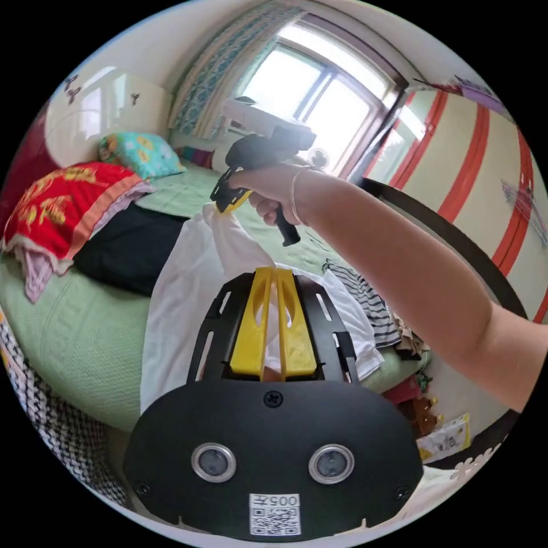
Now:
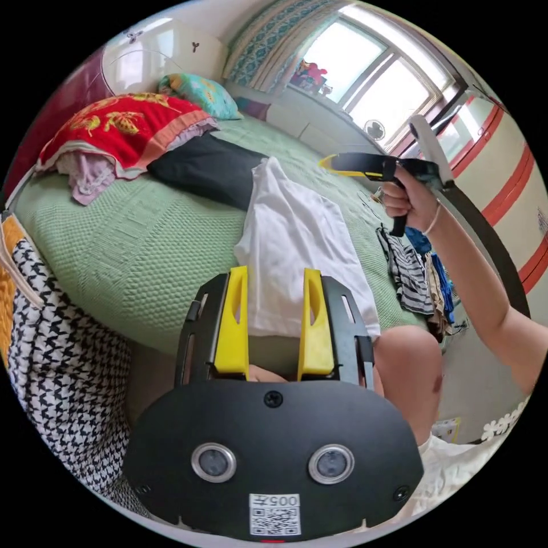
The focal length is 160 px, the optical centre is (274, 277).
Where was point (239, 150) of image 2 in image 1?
[163, 218]
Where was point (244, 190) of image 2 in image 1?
[148, 276]
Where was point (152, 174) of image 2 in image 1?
[77, 267]
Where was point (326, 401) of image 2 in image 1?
on the gripper
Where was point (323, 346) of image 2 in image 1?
moved
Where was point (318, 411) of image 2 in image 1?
on the gripper
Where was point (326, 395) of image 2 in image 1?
on the gripper
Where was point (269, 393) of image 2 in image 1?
on the gripper
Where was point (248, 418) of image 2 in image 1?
on the gripper
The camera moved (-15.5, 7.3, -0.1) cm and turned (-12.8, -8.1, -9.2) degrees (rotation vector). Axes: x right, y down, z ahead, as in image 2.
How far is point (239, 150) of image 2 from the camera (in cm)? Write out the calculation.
In image 1: (163, 218)
Lens distortion: too large to triangulate
Depth ~ 43.9 cm
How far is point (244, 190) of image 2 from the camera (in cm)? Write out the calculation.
In image 1: (148, 276)
Lens distortion: too large to triangulate
Depth ~ 30.3 cm
